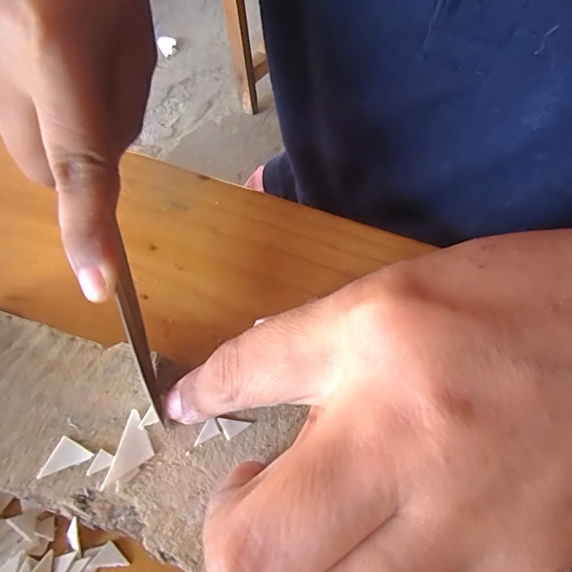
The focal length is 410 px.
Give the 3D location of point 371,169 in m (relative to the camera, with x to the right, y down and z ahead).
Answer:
(0.050, -0.067, 0.234)

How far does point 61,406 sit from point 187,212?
105 mm

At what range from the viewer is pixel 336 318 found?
0.293ft

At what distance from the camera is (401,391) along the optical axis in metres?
0.078

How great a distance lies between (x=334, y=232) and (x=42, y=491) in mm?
147

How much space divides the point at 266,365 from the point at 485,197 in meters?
0.145

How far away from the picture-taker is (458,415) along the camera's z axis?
0.244ft

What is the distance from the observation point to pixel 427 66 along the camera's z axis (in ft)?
0.581

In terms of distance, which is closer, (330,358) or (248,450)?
(330,358)

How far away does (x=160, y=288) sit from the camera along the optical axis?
0.603ft

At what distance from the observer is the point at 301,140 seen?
0.895 ft

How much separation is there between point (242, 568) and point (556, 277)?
0.277ft

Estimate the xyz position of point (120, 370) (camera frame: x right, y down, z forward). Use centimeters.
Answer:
(-5.8, 3.0, 15.0)

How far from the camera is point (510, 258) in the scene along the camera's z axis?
8.9 cm

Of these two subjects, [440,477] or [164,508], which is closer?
[440,477]

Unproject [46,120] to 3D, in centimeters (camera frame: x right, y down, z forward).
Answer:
(-7.6, -5.3, 13.4)

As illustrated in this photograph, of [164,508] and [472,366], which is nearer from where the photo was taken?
[472,366]

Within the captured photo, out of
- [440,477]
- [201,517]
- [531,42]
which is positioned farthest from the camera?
[531,42]

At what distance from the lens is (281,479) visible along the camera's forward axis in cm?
8.0

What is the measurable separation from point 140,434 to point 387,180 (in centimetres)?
17.7

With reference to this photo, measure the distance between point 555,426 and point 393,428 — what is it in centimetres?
3.0

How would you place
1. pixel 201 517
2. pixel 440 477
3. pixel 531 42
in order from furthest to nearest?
pixel 531 42
pixel 201 517
pixel 440 477

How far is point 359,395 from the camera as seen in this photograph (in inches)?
3.26
